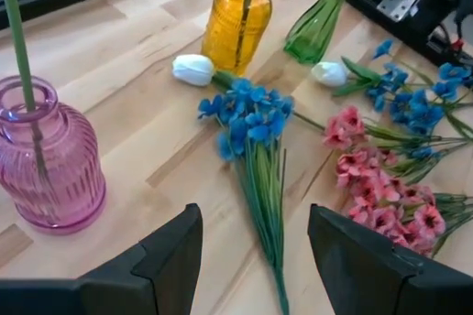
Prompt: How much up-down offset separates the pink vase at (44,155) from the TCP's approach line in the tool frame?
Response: Around 0.6 centimetres up, I think.

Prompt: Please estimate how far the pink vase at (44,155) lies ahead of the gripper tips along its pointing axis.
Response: 5.6 centimetres in the pointing direction.

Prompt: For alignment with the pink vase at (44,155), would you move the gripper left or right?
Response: Easy: left.

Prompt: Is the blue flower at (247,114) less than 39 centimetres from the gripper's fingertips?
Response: Yes.

